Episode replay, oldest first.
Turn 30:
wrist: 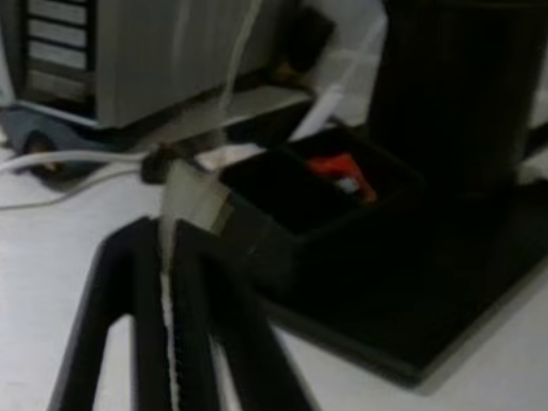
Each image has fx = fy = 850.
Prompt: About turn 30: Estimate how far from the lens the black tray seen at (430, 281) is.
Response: That's 62.1 cm.

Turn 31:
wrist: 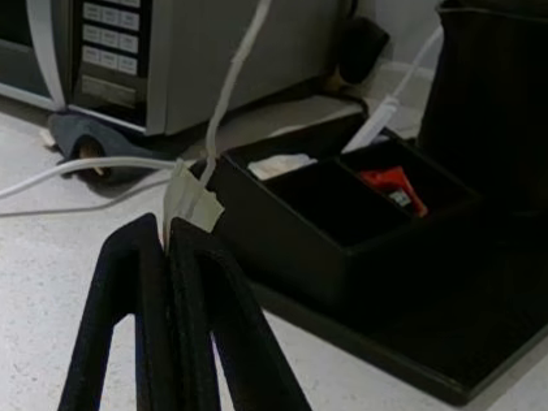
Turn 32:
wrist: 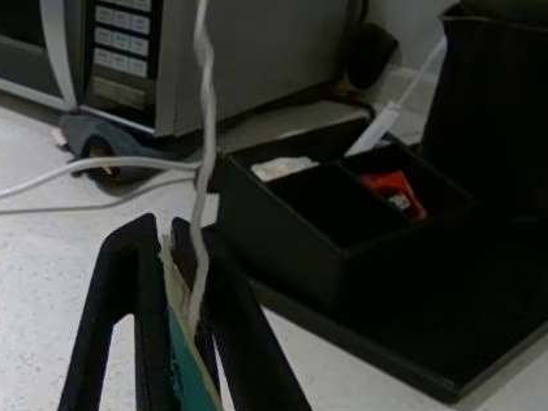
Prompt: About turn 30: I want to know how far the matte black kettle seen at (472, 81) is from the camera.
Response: Approximately 66.5 cm.

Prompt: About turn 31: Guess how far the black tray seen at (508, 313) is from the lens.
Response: I'd estimate 60.3 cm.

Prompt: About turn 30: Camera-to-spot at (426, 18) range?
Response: The camera is 65.9 cm from the spot at (426, 18).

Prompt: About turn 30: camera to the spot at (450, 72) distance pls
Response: 66.6 cm from the camera.

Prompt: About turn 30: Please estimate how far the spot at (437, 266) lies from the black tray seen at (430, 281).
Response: Looks like 2.4 cm.

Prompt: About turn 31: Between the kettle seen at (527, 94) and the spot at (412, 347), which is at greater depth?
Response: Probably the kettle seen at (527, 94).

